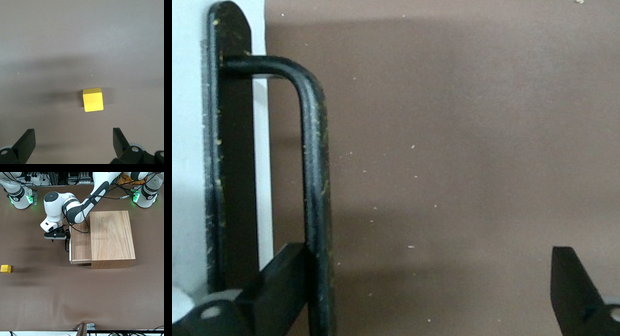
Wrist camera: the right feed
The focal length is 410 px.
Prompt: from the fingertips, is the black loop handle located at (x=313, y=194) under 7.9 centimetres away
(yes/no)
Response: Yes.

